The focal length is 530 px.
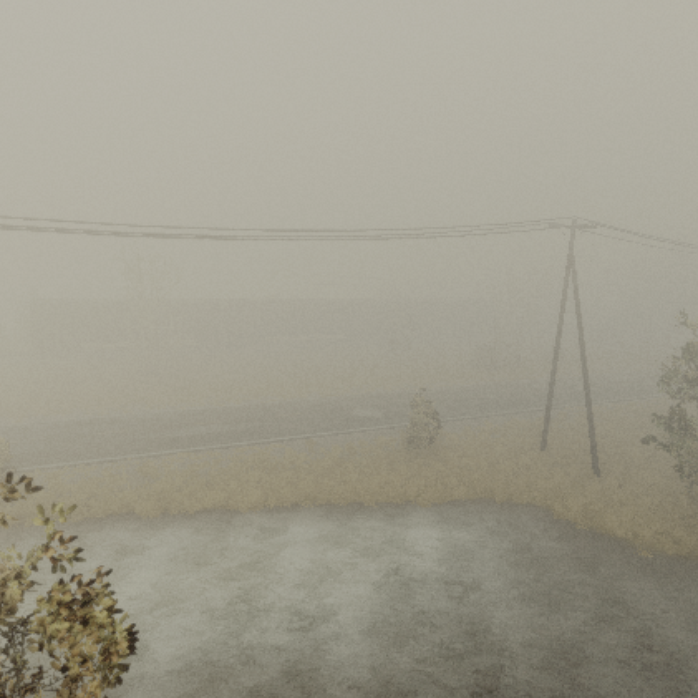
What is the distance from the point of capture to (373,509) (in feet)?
72.5

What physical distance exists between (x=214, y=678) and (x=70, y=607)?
840 cm

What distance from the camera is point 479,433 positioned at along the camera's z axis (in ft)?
99.1

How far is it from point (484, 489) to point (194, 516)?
12.4m

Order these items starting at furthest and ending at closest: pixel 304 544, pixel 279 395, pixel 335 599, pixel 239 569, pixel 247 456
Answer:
pixel 279 395 > pixel 247 456 > pixel 304 544 > pixel 239 569 > pixel 335 599

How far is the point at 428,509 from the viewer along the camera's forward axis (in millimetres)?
22346

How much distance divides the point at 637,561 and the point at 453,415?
1615cm

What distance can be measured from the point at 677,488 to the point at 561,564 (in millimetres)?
9841

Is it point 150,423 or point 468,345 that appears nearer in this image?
point 150,423

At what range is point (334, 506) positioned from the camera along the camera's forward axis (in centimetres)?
2218

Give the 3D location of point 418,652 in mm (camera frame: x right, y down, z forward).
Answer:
(1797, 7976, 14330)

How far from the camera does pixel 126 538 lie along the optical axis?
62.8 feet

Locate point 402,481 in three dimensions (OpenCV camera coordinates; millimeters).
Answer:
(2350, 6016, 24353)

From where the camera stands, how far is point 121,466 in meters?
24.5

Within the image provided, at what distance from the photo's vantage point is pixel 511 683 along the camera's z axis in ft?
44.1

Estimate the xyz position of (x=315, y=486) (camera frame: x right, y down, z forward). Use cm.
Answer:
(-149, 601, 2332)

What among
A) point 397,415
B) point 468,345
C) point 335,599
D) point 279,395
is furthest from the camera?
point 468,345

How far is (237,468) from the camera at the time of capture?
23643mm

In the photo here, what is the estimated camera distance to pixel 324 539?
1979 cm

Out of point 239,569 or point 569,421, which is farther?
point 569,421
